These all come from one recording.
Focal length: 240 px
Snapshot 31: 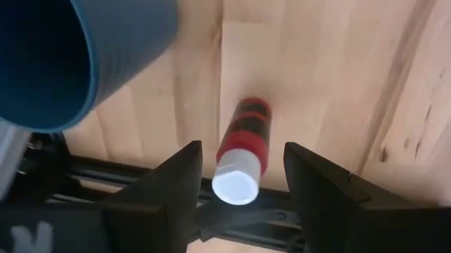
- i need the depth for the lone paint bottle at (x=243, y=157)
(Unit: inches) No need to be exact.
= 5
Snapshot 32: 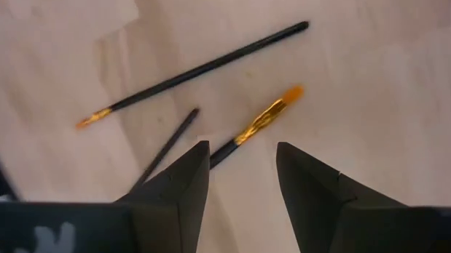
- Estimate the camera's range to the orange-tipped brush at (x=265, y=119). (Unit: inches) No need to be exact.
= 5
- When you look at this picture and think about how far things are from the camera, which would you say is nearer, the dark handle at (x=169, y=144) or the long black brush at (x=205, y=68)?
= long black brush
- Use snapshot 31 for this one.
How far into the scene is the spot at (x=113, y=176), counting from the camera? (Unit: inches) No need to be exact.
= 11
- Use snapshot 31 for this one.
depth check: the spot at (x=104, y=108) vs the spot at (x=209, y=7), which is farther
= spot at (x=104, y=108)
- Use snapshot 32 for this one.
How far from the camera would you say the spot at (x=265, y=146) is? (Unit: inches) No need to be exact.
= 5
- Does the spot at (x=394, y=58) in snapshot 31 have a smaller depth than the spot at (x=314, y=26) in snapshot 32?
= No
